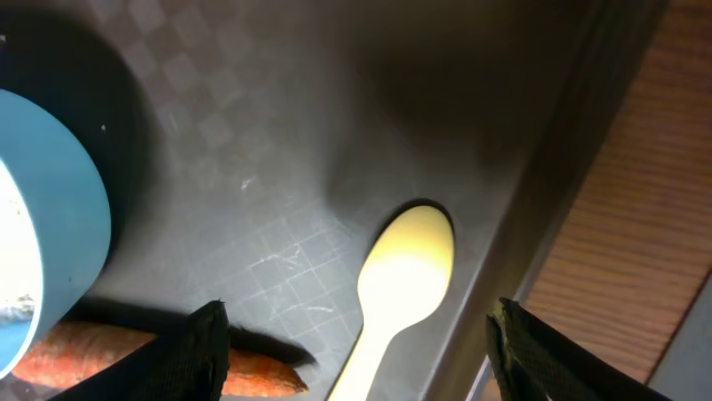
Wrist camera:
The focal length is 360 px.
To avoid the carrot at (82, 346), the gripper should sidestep right.
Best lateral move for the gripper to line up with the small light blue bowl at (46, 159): left.
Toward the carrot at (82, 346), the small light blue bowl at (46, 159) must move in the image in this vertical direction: down.
